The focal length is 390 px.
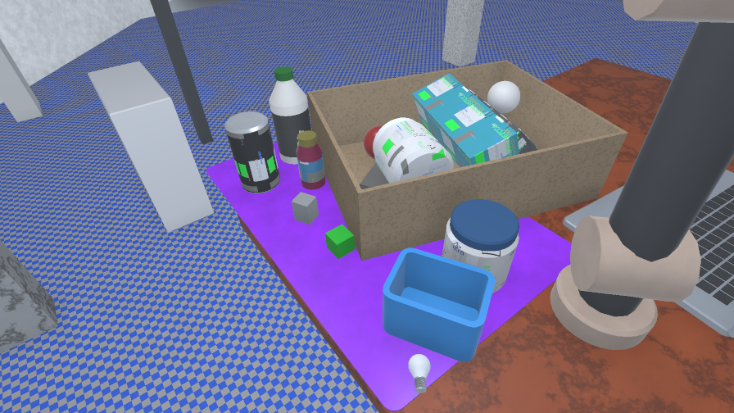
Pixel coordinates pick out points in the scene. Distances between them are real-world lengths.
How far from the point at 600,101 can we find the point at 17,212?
2.233 m

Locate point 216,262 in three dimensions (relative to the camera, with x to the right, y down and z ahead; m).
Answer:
(-0.562, 0.210, 1.460)

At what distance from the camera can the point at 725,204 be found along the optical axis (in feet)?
1.956

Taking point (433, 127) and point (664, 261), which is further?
point (433, 127)

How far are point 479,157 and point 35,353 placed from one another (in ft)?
4.720

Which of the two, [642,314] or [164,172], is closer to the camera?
[642,314]

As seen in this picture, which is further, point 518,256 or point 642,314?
point 518,256

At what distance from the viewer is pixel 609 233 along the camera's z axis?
38.4 centimetres

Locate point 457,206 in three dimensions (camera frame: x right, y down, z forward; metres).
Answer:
(0.111, 0.001, 0.477)

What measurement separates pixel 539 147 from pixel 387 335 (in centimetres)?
48.0

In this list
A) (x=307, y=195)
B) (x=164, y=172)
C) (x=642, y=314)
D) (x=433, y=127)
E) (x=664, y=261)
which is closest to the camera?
(x=664, y=261)

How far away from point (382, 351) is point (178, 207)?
1.365 meters

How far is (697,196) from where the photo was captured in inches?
12.90

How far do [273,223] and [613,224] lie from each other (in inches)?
17.57

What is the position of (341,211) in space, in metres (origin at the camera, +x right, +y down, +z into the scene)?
(-0.041, 0.008, 0.616)

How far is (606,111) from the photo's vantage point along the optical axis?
0.854 meters

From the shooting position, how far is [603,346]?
1.414ft

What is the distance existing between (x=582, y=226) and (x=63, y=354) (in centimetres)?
145.7

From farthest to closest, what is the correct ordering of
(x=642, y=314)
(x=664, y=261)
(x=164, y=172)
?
(x=164, y=172), (x=642, y=314), (x=664, y=261)

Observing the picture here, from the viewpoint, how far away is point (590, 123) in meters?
0.604

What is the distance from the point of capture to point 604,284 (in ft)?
1.269

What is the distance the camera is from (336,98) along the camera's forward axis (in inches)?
27.52

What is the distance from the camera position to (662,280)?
373mm
